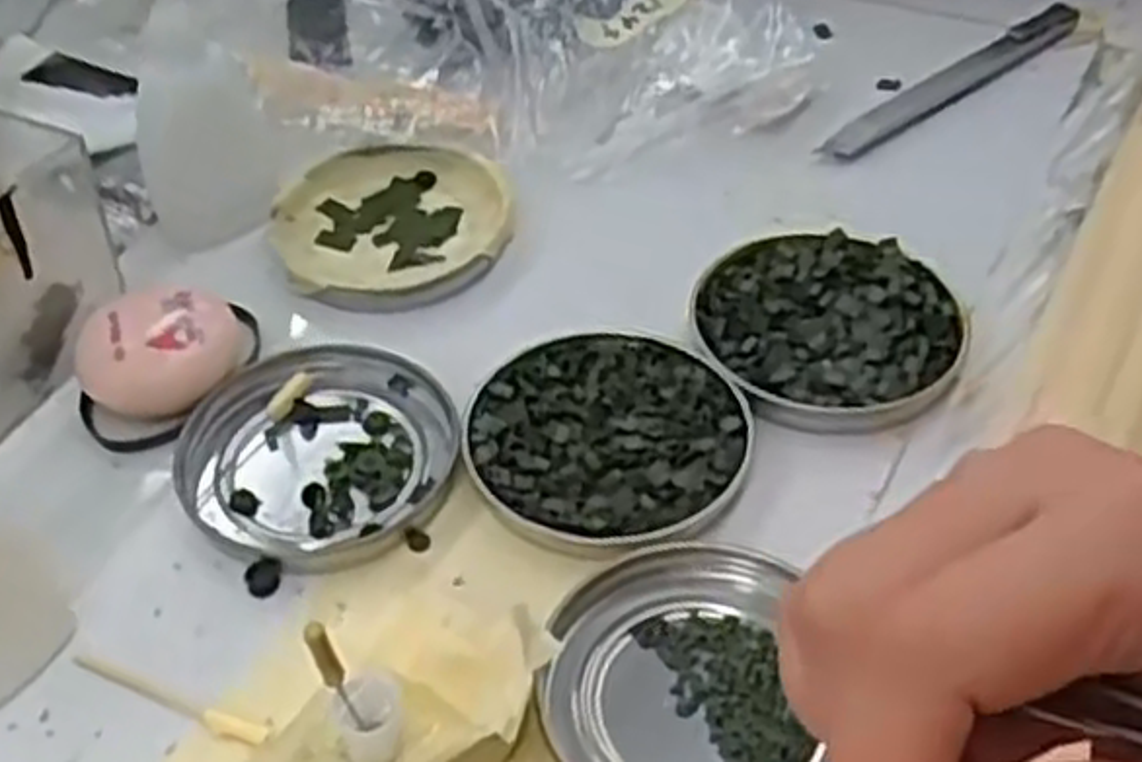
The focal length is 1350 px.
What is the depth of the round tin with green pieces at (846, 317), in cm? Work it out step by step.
Edge pixels: (689, 325), (970, 325)
Physical size ≈ 8.4 cm
Size in pixels = 970 − 689 = 281 px
Depth = focal length × physical size / size in pixels = 1350 × 8.4 / 281 = 40.4 cm
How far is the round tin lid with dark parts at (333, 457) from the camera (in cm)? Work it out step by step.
Edge pixels: (173, 457), (459, 457)
Physical size ≈ 8.2 cm
Size in pixels = 459 − 173 = 286 px
Depth = focal length × physical size / size in pixels = 1350 × 8.2 / 286 = 38.7 cm
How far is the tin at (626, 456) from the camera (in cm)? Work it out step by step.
Edge pixels: (464, 440), (753, 440)
Physical size ≈ 8.2 cm
Size in pixels = 753 − 464 = 289 px
Depth = focal length × physical size / size in pixels = 1350 × 8.2 / 289 = 38.3 cm
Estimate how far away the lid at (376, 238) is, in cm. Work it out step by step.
Edge pixels: (270, 227), (512, 227)
Physical size ≈ 8.3 cm
Size in pixels = 512 − 270 = 242 px
Depth = focal length × physical size / size in pixels = 1350 × 8.3 / 242 = 46.3 cm
